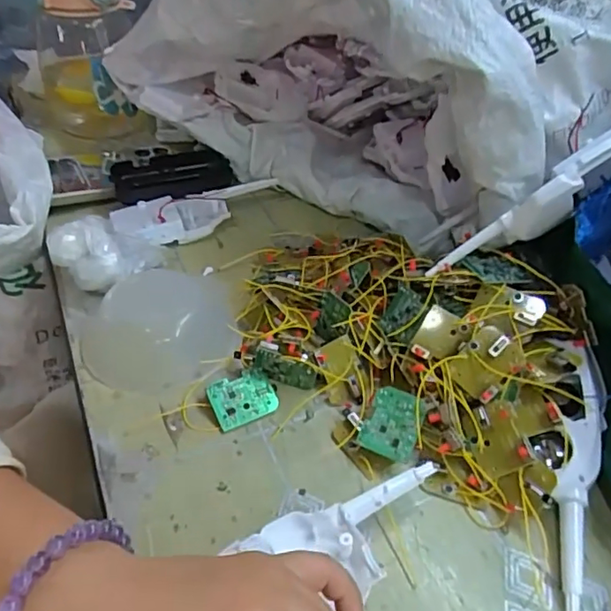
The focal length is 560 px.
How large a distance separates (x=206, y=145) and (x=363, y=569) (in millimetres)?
432

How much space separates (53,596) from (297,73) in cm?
53.6

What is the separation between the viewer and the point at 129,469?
0.337 meters

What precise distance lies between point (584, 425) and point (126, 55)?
498mm

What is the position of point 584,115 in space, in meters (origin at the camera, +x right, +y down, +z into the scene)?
(0.183, -0.125, 0.365)

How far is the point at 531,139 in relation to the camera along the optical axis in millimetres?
351

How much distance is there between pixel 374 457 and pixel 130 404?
6.48 inches

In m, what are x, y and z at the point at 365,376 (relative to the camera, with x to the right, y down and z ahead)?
(0.042, 0.050, 0.394)

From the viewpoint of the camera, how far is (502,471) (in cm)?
33.3

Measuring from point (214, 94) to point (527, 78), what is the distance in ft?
1.122

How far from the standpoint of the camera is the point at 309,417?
1.229 feet

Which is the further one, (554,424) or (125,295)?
(125,295)

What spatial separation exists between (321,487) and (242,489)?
4.8 centimetres

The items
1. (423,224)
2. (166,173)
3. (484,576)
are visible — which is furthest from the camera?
(166,173)

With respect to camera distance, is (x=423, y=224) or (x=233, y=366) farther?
(x=423, y=224)

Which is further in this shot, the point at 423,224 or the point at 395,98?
the point at 395,98

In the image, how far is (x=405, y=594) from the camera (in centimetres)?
29.5

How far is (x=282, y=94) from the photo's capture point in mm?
596

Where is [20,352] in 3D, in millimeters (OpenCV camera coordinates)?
(-281, 47, 550)

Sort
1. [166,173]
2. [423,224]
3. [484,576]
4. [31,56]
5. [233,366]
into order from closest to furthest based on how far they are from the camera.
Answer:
[484,576]
[233,366]
[423,224]
[166,173]
[31,56]

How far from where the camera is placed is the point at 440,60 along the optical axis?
33.0cm

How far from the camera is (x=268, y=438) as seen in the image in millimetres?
361

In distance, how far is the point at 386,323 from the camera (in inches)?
15.52
